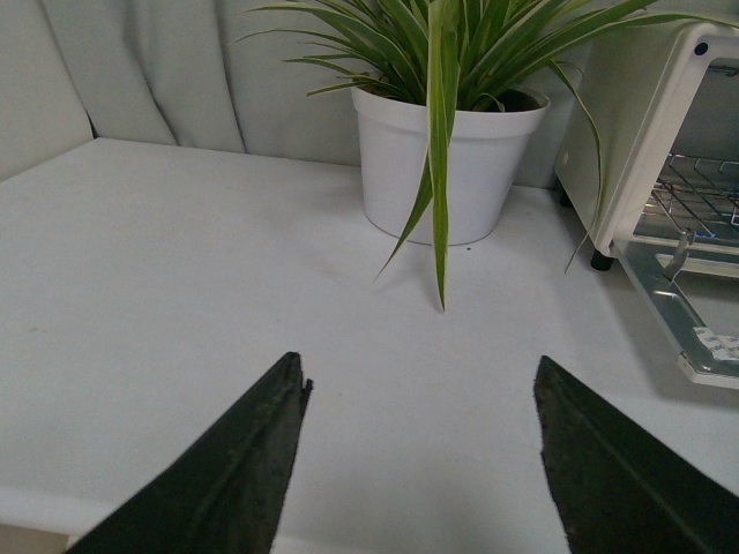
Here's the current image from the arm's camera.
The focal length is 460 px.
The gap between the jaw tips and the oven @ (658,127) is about 33.2 centimeters.
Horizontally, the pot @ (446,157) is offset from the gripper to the right.
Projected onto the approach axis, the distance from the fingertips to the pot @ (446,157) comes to 22.7 centimeters.
